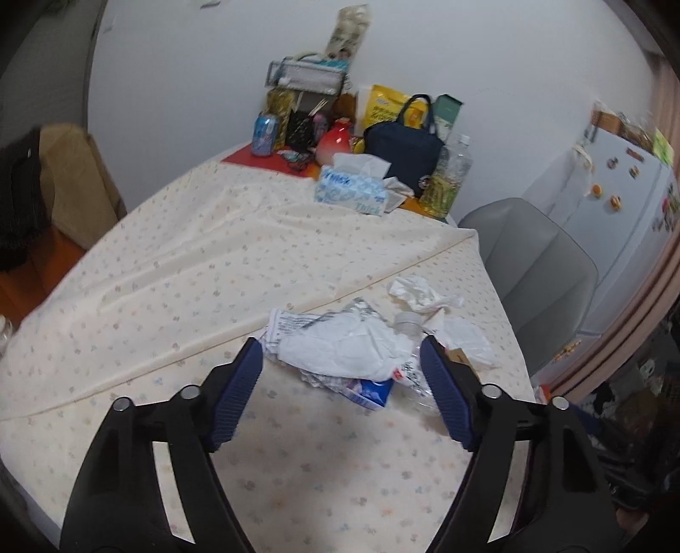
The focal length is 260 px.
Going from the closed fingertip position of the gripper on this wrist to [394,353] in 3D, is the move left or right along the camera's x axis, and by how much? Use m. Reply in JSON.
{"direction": "right", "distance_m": 0.047}

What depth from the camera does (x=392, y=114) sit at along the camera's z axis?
70.6 centimetres

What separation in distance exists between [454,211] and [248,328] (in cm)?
109.8

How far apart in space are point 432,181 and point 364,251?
0.359 meters

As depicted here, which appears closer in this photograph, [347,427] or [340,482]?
[340,482]

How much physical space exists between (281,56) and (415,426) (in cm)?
111.2

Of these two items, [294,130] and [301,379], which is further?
[294,130]

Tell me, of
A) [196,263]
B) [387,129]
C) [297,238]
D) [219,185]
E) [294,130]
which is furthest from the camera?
[294,130]

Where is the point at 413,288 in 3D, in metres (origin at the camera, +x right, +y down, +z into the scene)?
(0.095, 0.020, 0.328)

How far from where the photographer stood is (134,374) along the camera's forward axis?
16.5cm

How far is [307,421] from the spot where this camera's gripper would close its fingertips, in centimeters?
11.7

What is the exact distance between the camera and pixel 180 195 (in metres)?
0.398

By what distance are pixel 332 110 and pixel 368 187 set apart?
20.28 inches

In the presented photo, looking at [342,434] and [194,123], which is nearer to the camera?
[342,434]

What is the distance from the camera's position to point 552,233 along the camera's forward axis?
56.8 centimetres

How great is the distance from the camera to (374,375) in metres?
0.198

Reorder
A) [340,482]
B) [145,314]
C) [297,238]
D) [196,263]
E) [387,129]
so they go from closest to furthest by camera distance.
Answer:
1. [340,482]
2. [145,314]
3. [196,263]
4. [297,238]
5. [387,129]

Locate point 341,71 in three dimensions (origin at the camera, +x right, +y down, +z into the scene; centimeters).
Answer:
(0.4, -64.7, 65.9)

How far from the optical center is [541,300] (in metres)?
0.548

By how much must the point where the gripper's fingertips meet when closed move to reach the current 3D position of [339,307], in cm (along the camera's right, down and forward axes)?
(0.0, 0.6, 17.9)

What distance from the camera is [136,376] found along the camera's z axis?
0.546 feet

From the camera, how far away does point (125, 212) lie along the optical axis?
444 mm

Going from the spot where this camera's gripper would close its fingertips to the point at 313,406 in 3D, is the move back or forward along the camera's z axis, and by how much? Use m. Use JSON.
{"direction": "forward", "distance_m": 0.079}

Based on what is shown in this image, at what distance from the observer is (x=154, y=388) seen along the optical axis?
6.65 inches

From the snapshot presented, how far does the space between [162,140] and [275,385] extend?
1.264 meters

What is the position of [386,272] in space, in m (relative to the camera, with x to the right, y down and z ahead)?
(0.067, 0.000, 0.372)

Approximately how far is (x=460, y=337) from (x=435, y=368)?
0.266 metres
